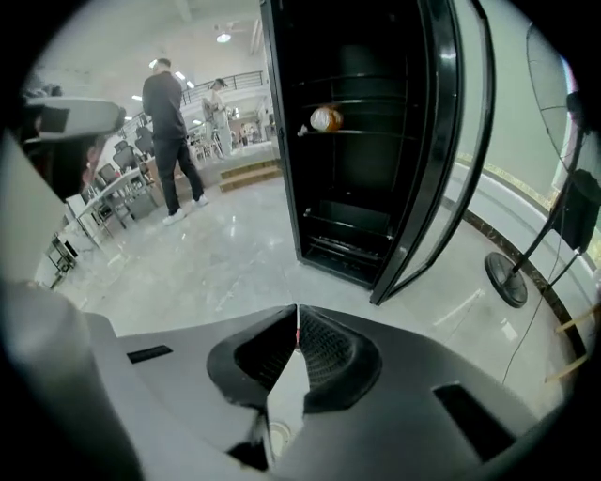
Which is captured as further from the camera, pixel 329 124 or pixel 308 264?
pixel 308 264

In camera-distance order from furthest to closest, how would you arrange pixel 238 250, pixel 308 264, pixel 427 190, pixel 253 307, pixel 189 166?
pixel 189 166 → pixel 238 250 → pixel 308 264 → pixel 253 307 → pixel 427 190

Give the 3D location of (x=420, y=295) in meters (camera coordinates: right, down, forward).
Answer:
(0.537, 0.253, 0.501)

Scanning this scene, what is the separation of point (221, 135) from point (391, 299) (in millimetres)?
3262

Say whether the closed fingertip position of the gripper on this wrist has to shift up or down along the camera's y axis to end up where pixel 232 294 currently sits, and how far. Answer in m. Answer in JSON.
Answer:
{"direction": "down", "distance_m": 0.205}

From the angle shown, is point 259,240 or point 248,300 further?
point 259,240

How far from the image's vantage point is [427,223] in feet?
0.77

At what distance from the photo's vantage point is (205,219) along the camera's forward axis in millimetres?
1185

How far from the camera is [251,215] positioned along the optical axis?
1.13 m

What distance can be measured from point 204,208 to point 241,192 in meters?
0.48

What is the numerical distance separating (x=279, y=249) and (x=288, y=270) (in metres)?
0.16

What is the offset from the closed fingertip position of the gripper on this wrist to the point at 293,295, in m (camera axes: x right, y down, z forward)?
(-0.025, 0.188, 0.475)

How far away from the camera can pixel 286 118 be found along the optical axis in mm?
302

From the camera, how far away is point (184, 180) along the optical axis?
1722 millimetres

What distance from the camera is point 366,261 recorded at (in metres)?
0.55

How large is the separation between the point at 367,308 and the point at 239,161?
267.2cm

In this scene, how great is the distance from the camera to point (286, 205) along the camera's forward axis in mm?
1218

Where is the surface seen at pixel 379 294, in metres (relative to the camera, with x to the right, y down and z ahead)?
(0.281, 0.197, 0.448)

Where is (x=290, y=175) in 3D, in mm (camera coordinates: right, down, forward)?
(-30, -192, 402)

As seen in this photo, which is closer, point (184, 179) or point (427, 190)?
point (427, 190)

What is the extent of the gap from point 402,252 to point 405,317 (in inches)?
13.60

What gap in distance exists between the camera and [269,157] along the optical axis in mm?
2285

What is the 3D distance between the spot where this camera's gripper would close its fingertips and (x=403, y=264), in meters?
0.36

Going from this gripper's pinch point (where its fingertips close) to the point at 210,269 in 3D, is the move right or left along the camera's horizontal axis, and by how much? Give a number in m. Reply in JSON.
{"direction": "left", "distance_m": 0.506}

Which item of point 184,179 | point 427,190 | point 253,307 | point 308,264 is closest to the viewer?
point 427,190

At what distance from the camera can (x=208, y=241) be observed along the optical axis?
0.91m

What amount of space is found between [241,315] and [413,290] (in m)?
0.76
